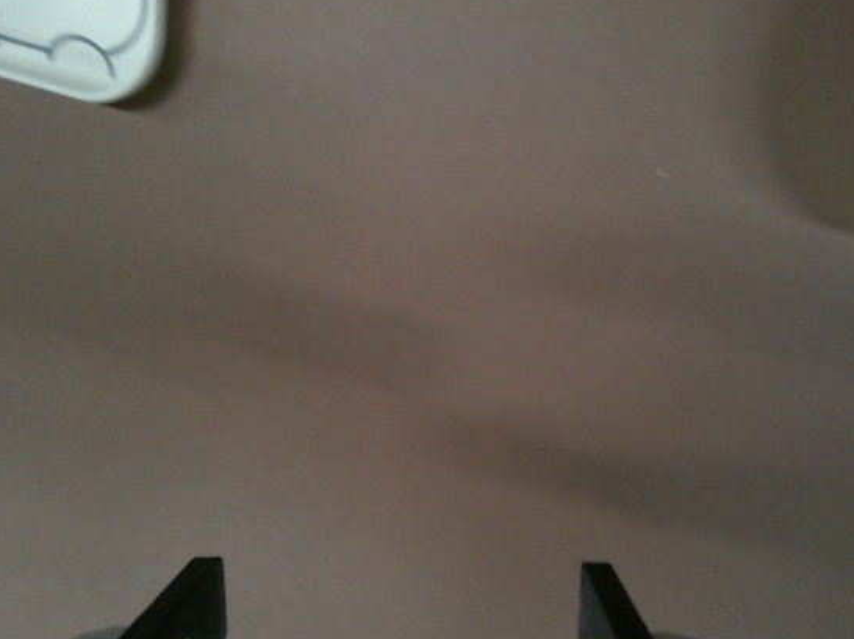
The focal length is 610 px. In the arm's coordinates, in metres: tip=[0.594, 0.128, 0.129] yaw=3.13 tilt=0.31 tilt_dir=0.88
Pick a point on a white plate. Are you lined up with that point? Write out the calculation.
White plate: pixel (85, 39)
Spot straight below the gripper: (477, 388)
Error right in the picture ≈ -0.170 m
Error up in the picture ≈ 0.151 m
Picture right, in the arm's axes = (cos(yaw), sin(yaw)) = (cos(3.13), sin(3.13)) = (-1.000, 0.012)
Picture up, in the arm's axes = (-sin(yaw), cos(yaw)) = (-0.012, -1.000)
Move = error right × picture right + error up × picture up = -0.170 × (-1.000, 0.012) + 0.151 × (-0.012, -1.000) = (0.168, -0.153) m
New position = tip + move = (0.594, 0.128) + (0.168, -0.153) = (0.762, -0.025) m
Length of the move = √(0.168² + (-0.153)²) = 0.227 m
Lined up (within 0.02 m)? 0.227 ≥ 0.02, so no
